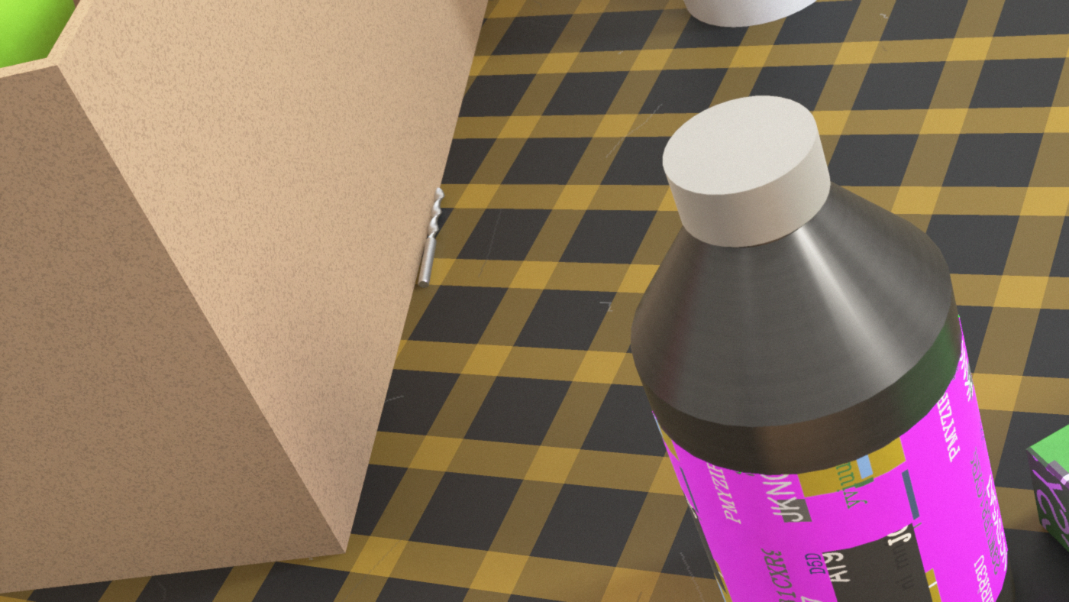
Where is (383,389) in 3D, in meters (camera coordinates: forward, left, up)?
(0.522, 0.047, -0.027)

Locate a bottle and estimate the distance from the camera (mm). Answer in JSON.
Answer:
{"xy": [813, 378], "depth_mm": 321}

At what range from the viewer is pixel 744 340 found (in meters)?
0.32

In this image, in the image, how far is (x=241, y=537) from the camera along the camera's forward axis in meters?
0.48

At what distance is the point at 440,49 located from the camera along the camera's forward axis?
2.043 feet

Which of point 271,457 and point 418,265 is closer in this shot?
point 271,457

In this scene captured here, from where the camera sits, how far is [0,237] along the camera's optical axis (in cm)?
41.0

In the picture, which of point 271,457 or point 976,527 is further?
point 271,457

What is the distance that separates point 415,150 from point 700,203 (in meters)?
0.28

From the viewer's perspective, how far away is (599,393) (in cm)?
49.3

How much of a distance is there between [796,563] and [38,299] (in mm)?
201

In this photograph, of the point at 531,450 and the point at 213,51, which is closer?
the point at 213,51

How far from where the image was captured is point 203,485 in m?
0.46

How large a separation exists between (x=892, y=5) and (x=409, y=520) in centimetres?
26.0

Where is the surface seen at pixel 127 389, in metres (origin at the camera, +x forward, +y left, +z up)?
(0.441, 0.107, -0.023)

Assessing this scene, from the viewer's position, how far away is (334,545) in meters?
0.47

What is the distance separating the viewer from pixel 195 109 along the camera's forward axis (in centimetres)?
43.1

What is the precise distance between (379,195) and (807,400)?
9.82 inches
